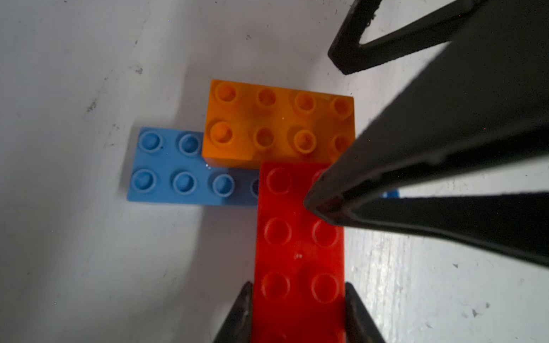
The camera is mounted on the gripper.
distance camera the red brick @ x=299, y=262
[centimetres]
Estimated at 8.5 centimetres.
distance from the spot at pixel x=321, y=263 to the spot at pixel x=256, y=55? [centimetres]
They're about 11.8 centimetres apart.
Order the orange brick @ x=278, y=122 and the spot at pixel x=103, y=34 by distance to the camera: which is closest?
The orange brick @ x=278, y=122, it seems.
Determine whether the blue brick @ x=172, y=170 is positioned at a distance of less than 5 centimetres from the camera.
no
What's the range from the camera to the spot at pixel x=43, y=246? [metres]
Somewhere near 0.119 metres.
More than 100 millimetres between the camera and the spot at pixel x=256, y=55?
yes
